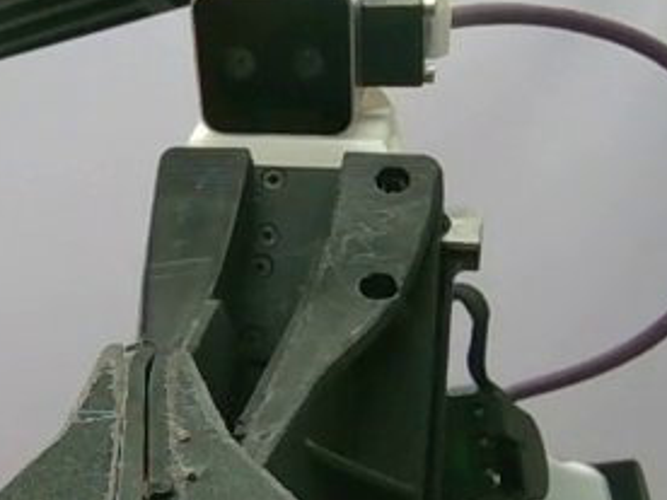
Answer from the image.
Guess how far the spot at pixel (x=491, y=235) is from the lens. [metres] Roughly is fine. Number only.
0.91
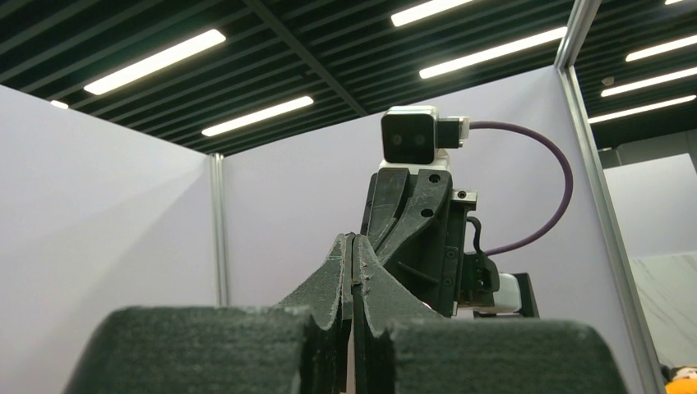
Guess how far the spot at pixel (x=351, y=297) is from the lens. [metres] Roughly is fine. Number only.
0.09
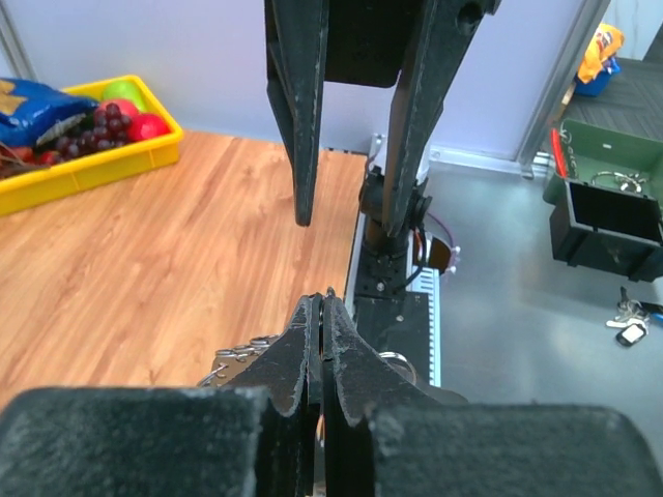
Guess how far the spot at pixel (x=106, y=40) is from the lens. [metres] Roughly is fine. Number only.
0.84
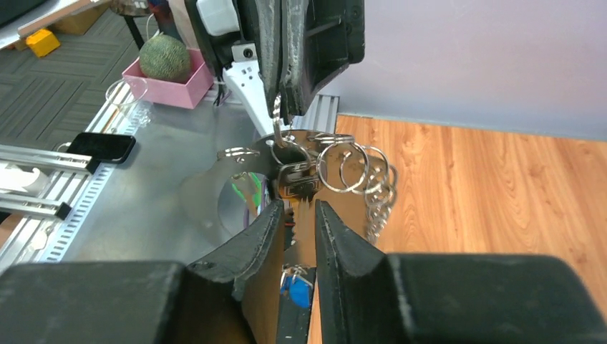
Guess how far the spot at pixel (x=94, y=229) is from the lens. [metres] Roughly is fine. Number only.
0.60
